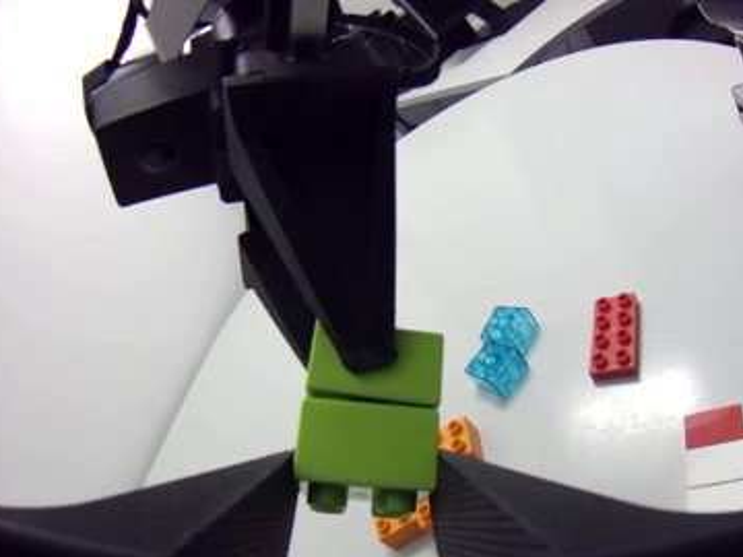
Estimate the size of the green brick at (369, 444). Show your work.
Physical span ≈ 3.1 cm
Edges: (299, 438), (436, 451)
Span in pixels = √((436 − 299)² + (451 − 438)²) = 138 px
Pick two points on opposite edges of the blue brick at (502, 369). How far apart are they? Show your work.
Physical span ≈ 3.6 cm
Edges: (479, 352), (519, 382)
Span in pixels = √((519 − 479)² + (382 − 352)²) = 50 px
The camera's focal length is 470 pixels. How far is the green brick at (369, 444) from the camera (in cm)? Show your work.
Depth = focal length × physical span / span in pixels = 470 × 3.1 / 138 = 10.6 cm
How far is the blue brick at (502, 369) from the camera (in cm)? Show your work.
Depth = focal length × physical span / span in pixels = 470 × 3.6 / 50 = 33.8 cm
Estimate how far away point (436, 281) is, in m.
0.478
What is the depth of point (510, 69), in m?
0.801
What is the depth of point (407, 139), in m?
0.897
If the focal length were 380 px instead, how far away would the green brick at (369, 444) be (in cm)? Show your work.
Depth = focal length × physical span / span in pixels = 380 × 3.1 / 138 = 8.5 cm
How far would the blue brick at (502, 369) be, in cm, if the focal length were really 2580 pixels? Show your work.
Depth = focal length × physical span / span in pixels = 2580 × 3.6 / 50 = 185.8 cm
